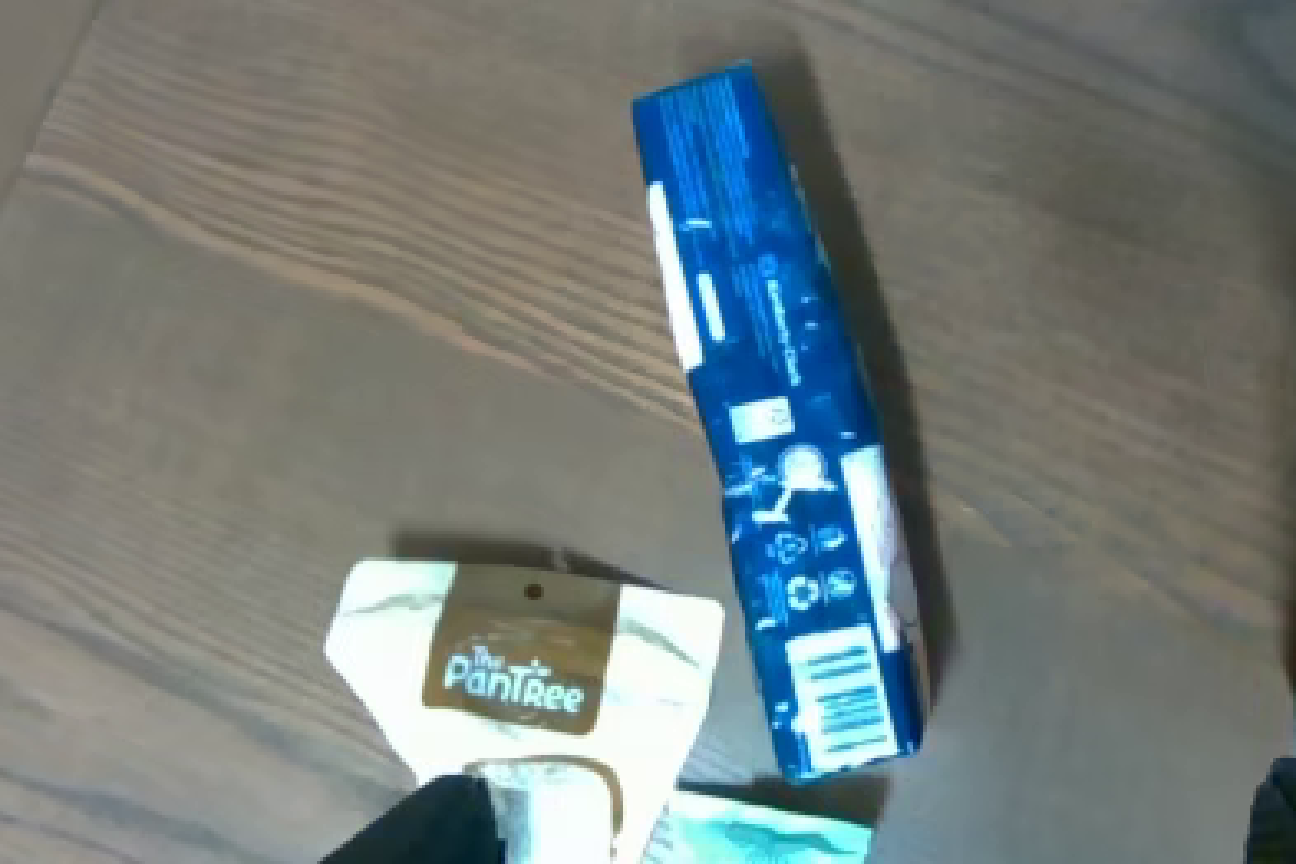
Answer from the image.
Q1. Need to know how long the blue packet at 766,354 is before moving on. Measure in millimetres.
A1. 263 millimeters

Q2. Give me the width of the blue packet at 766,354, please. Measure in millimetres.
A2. 62 millimeters

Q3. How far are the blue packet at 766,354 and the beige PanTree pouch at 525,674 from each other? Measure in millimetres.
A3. 158 millimeters

